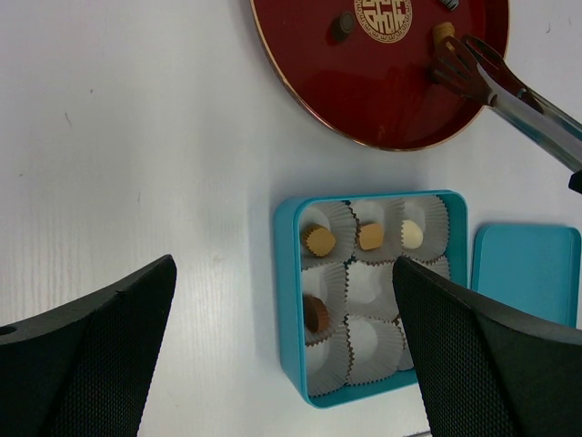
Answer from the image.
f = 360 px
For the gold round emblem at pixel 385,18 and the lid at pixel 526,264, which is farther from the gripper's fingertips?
the lid
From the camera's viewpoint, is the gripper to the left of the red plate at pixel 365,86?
yes
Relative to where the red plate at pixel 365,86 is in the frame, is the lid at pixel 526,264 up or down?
down
